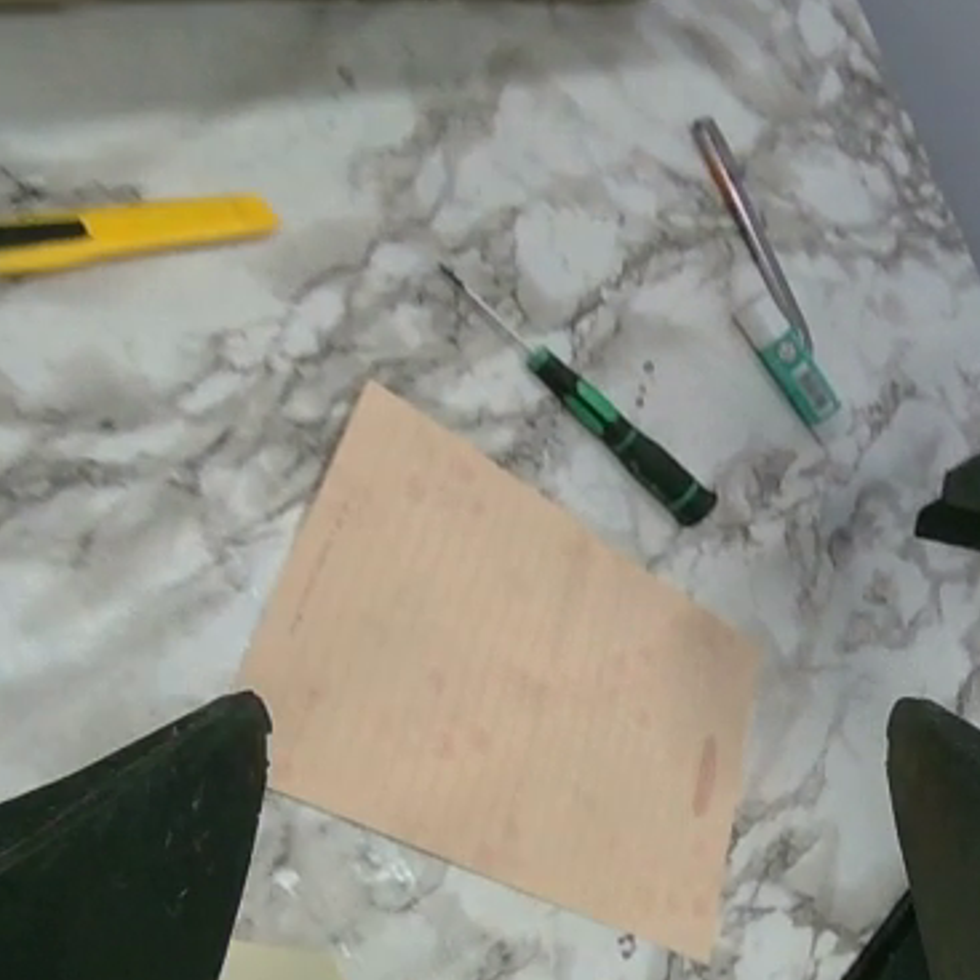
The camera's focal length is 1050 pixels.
fingers to the green-handled screwdriver at pixel <642, 455> forward along the gripper's pointing direction - 9 inches
left or right from the jaws to the green-handled screwdriver at pixel <642, 455> - right
